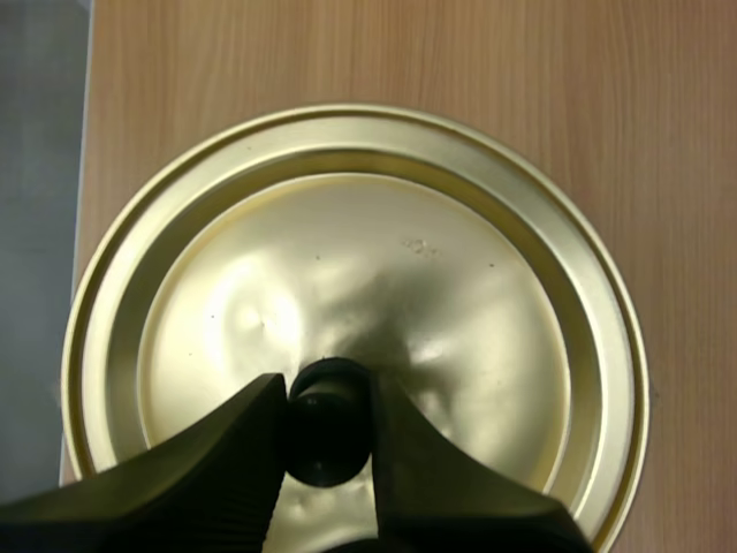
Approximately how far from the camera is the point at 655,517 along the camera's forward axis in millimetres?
267

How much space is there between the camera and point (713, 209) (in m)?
0.271

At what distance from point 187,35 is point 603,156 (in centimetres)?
27.0

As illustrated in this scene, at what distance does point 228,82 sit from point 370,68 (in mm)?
89

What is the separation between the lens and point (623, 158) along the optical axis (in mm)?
272

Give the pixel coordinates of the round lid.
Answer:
(461,324)

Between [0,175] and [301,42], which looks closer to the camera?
[301,42]

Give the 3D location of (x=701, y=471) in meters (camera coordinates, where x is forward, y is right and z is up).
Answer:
(0.267, 0.196, -0.118)

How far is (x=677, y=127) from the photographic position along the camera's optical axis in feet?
0.894

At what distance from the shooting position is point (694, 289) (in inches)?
10.63

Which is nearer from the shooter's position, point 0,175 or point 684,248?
point 684,248

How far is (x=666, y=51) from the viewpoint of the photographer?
273 millimetres

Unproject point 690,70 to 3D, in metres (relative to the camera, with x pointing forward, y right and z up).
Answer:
(0.273, 0.193, 0.126)

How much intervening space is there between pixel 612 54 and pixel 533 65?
49mm

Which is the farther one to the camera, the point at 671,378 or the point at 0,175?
the point at 0,175

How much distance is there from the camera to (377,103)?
0.279m

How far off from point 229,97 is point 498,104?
16.6cm

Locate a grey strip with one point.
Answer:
(40, 230)

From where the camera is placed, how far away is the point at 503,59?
0.901ft
